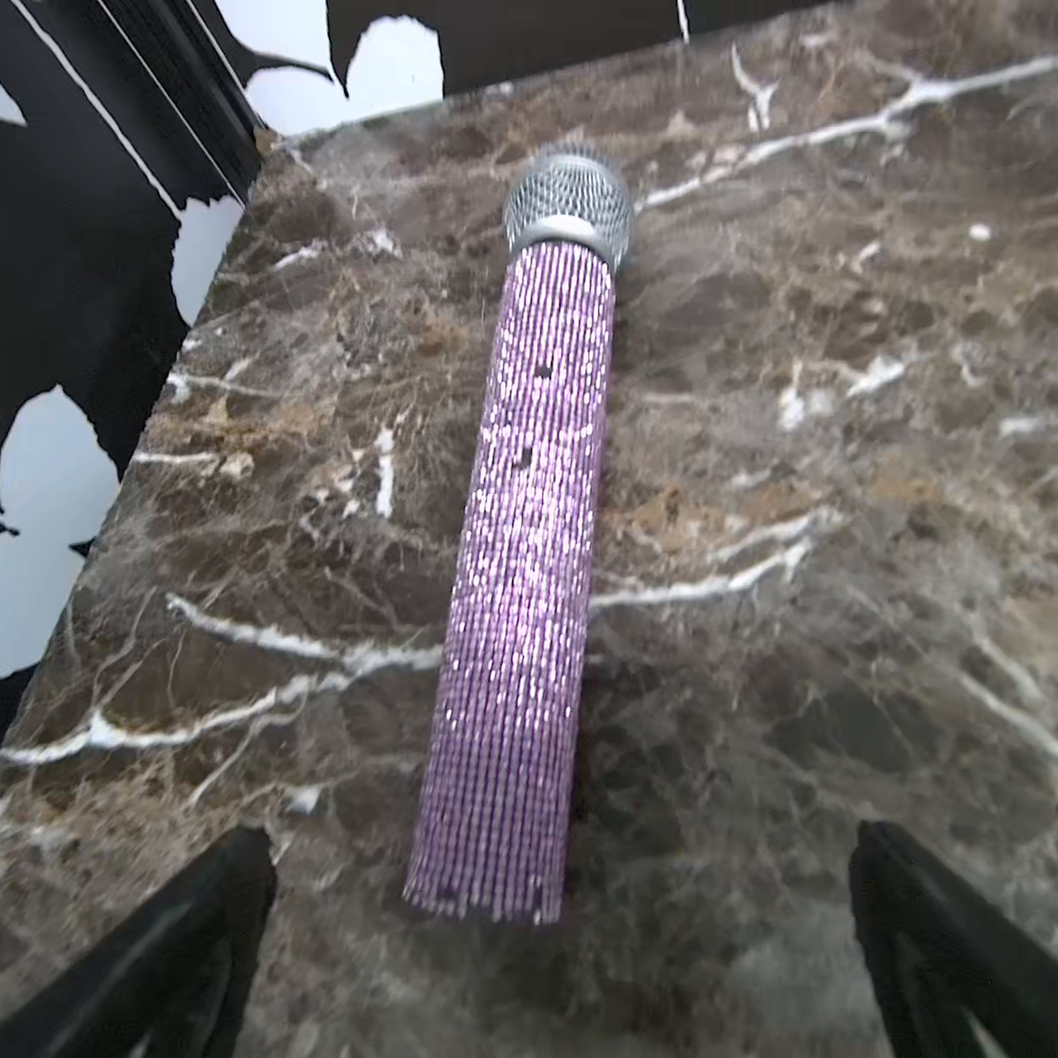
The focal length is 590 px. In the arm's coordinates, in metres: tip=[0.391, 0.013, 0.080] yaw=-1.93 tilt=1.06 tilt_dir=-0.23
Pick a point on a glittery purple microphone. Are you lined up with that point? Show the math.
Glittery purple microphone: pixel (524, 569)
Spot straight below the gripper: (608, 875)
Offset right in the image ≈ -0.012 m
Offset up in the image ≈ 0.062 m
Image right, in the arm's axes = (cos(yaw), sin(yaw)) = (cos(-1.93), sin(-1.93)) = (-0.352, -0.936)
Image up, in the arm's axes = (-sin(yaw), cos(yaw)) = (0.936, -0.352)
Move = offset right · image right + offset up · image up = -0.012 · (-0.352, -0.936) + 0.062 · (0.936, -0.352) = (0.062, -0.011) m
New position = tip + move = (0.391, 0.013) + (0.062, -0.011) = (0.453, 0.002) m
Length of the move = √(0.062² + (-0.011)²) = 0.063 m
Lined up (within 0.02 m)? 0.063 ≥ 0.02, so no
